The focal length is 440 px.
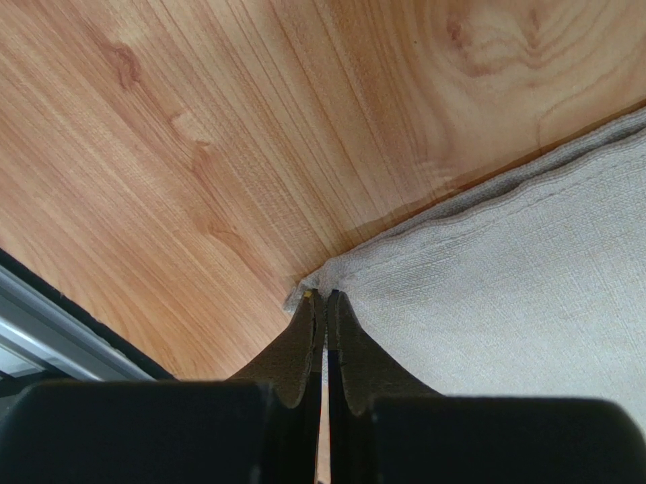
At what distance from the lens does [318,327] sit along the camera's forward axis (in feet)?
0.355

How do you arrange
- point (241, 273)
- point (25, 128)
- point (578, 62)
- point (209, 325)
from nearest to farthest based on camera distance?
1. point (578, 62)
2. point (25, 128)
3. point (241, 273)
4. point (209, 325)

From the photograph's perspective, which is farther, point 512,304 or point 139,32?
point 512,304

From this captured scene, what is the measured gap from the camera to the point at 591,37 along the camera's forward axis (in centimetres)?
9.3

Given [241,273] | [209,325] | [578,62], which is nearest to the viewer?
[578,62]

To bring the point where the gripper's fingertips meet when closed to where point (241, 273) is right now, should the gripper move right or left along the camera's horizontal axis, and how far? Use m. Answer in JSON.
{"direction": "left", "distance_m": 0.031}

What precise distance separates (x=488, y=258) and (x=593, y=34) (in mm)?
71

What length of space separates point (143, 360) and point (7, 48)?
0.157 meters

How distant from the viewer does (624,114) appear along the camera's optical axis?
106 mm

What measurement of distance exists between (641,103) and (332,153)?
3.01 inches

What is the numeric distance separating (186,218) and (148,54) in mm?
51

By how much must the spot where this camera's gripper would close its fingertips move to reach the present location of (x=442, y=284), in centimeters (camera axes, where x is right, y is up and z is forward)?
(4.1, 0.6, 0.4)

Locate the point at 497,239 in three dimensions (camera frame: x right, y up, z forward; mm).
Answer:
(55, 1, 136)

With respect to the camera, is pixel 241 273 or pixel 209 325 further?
pixel 209 325

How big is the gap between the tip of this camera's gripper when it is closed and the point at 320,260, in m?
0.014

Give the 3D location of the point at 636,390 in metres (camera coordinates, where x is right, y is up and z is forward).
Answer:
(0.151, -0.071, 0.205)

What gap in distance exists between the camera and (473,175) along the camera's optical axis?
0.396ft

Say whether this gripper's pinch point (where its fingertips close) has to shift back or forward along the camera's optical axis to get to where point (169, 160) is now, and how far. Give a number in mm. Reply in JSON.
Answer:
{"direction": "back", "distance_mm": 26}

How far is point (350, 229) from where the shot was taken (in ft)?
0.454

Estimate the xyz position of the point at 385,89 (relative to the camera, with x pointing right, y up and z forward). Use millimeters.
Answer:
(15, 36, 105)

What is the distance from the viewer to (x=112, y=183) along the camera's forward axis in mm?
130

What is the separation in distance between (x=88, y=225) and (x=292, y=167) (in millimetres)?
73

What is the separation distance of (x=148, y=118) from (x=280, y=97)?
36mm

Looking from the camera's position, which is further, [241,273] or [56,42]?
[241,273]

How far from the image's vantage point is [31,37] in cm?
10.0

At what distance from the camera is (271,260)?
151 mm

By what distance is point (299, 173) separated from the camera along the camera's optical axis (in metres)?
0.124
